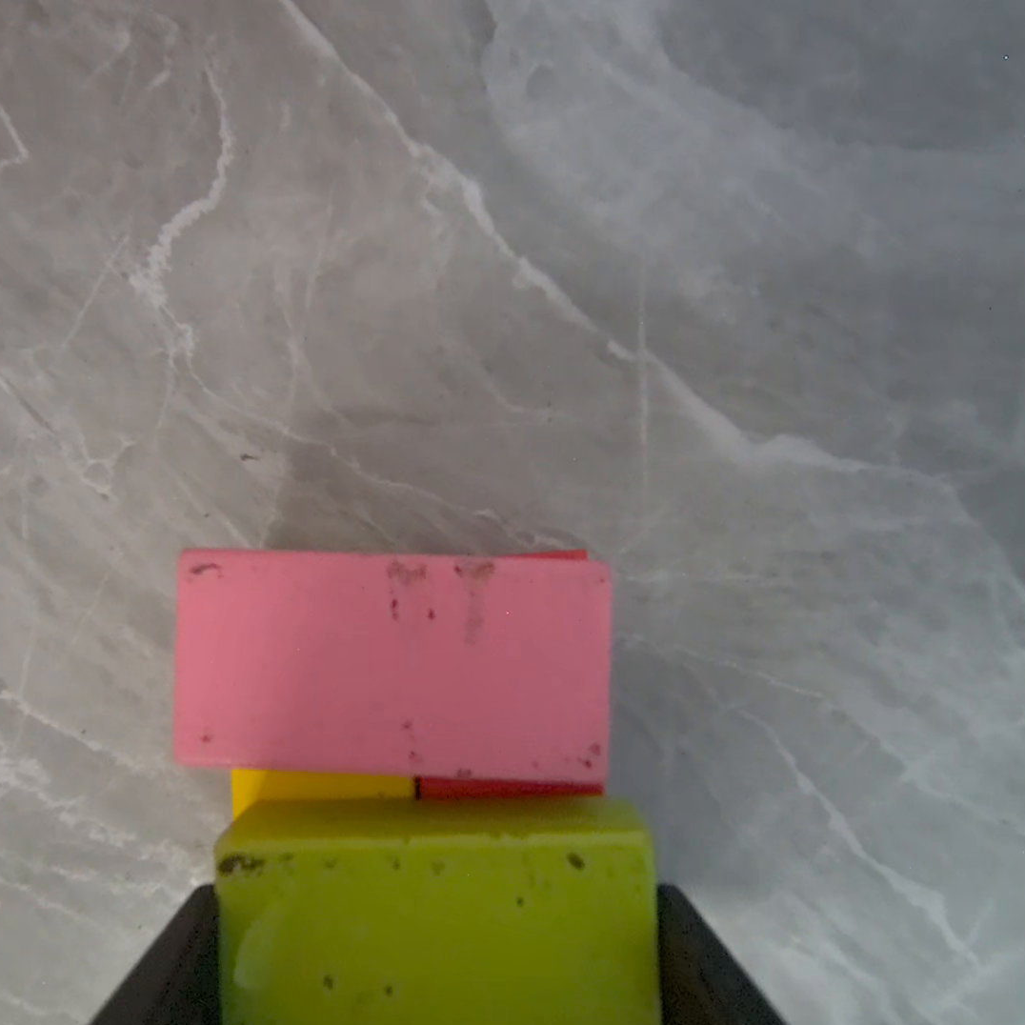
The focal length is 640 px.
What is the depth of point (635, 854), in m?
0.083
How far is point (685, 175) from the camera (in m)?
0.117
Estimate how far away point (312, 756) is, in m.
0.087
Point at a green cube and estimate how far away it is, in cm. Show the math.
Position in the image: (432, 934)
Opposite edges: (221, 938), (655, 933)
Size in pixels = √((655 − 221)² + (938 − 933)²) = 434 px
True size ≈ 5.8 cm
Depth = focal length × true size / size in pixels = 640 × 5.8 / 434 = 8.6 cm
